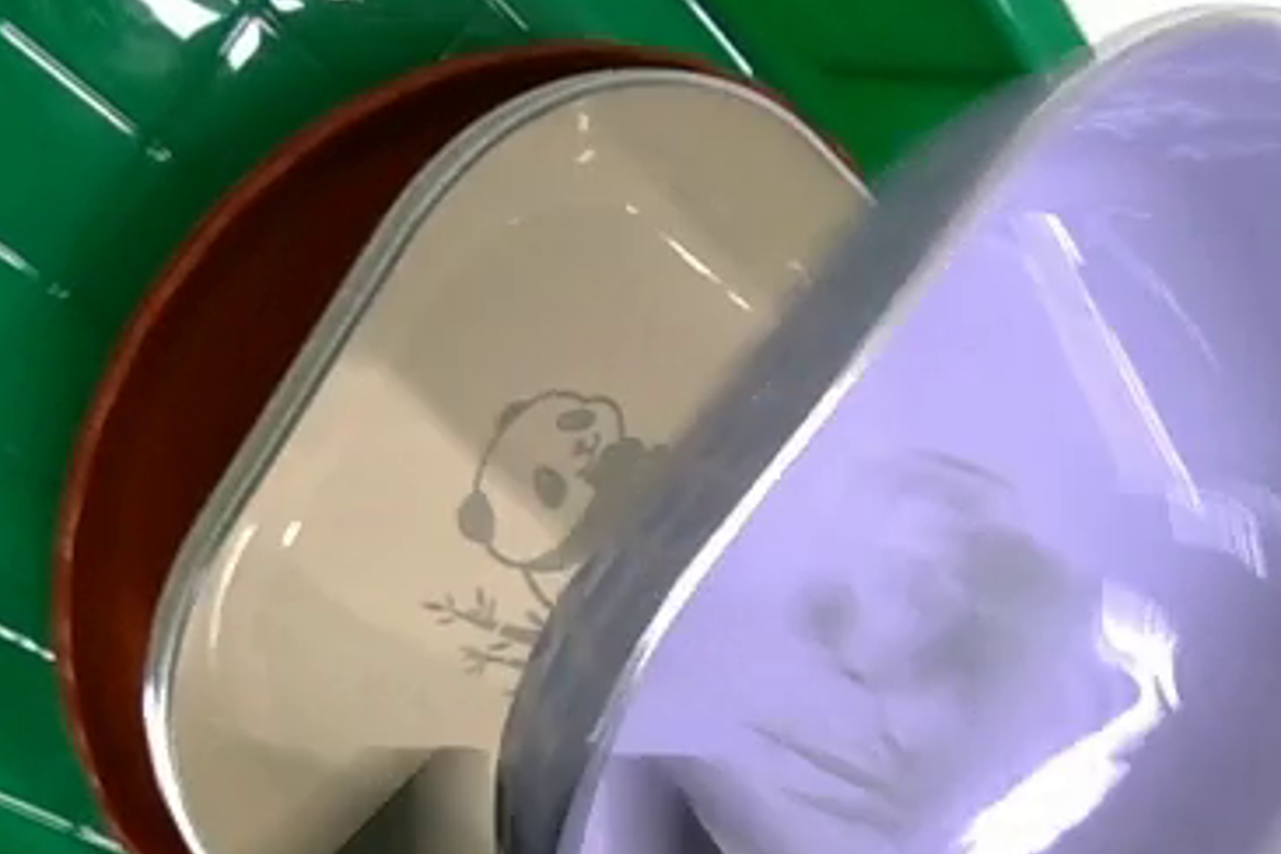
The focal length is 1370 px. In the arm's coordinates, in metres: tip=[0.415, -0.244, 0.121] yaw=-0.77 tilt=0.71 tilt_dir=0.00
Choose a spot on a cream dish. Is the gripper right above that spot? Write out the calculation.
Cream dish: pixel (376, 467)
Where the gripper would land: (332, 595)
Gap right in the image ≈ 0.007 m
Gap up in the image ≈ 0.018 m
Image right, in the arm's axes = (cos(yaw), sin(yaw)) = (cos(-0.77), sin(-0.77)) = (0.718, -0.696)
Image up, in the arm's axes = (-sin(yaw), cos(yaw)) = (0.696, 0.718)
Move = gap right × image right + gap up × image up = 0.007 × (0.718, -0.696) + 0.018 × (0.696, 0.718) = (0.018, 0.008) m
Target = tip + move = (0.415, -0.244) + (0.018, 0.008) = (0.433, -0.236) m
Length of the move = √(0.018² + 0.008²) = 0.01970 m
Lined up (within 0.02 m)? 0.01970 < 0.02, so yes
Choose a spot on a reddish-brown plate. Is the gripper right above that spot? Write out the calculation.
Reddish-brown plate: pixel (131, 519)
Where the gripper would land: (332, 595)
Gap right in the image ≈ -0.024 m
Gap up in the image ≈ 0.012 m
Image right, in the arm's axes = (cos(yaw), sin(yaw)) = (cos(-0.77), sin(-0.77)) = (0.718, -0.696)
Image up, in the arm's axes = (-sin(yaw), cos(yaw)) = (0.696, 0.718)
Move = gap right × image right + gap up × image up = -0.024 × (0.718, -0.696) + 0.012 × (0.696, 0.718) = (-0.009, 0.025) m
Target = tip + move = (0.415, -0.244) + (-0.009, 0.025) = (0.406, -0.219) m
Length of the move = √((-0.009)² + 0.025²) = 0.027 m
Lined up (within 0.02 m)? 0.027 ≥ 0.02, so no
